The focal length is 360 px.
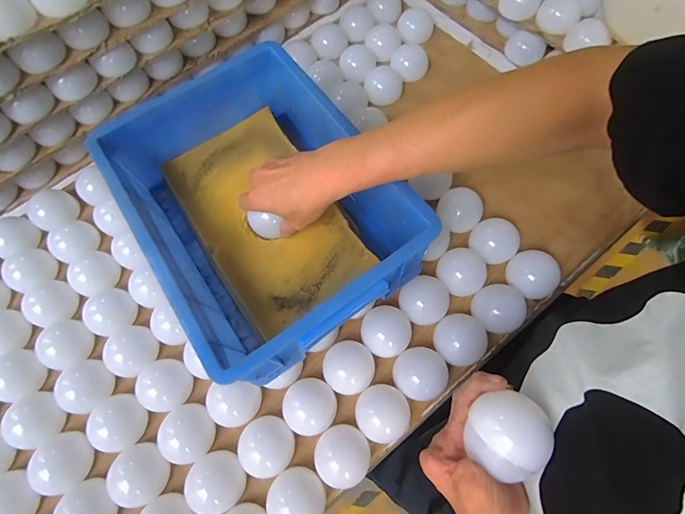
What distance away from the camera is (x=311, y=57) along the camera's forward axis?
653 millimetres

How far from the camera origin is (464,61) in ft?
2.153

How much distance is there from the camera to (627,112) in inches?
10.31

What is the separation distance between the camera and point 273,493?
1.344ft

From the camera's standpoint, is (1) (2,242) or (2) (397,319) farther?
(1) (2,242)

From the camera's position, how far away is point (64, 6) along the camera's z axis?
460 millimetres

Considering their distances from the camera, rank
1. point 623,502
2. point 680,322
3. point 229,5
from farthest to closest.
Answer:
point 229,5, point 680,322, point 623,502

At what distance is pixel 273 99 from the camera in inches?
20.14

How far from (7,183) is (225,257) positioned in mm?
436

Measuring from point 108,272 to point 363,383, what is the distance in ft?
1.283

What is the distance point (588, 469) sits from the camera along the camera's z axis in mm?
254

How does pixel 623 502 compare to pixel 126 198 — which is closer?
pixel 623 502

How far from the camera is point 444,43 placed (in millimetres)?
674

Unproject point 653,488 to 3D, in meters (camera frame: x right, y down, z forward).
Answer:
(0.182, 0.136, 0.213)

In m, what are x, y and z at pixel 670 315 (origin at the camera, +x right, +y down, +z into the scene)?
(0.239, 0.043, 0.264)

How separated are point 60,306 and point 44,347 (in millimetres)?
58

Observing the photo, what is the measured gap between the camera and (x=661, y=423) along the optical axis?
23.8cm

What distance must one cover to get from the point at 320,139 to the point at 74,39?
37.1cm

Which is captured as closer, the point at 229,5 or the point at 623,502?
the point at 623,502

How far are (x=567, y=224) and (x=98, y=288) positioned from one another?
67.9 cm

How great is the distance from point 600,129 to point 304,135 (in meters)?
0.373

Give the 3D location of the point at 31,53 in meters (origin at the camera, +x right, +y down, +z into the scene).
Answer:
(-0.417, -0.273, 0.487)

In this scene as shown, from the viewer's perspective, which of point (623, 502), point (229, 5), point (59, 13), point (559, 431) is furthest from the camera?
point (229, 5)
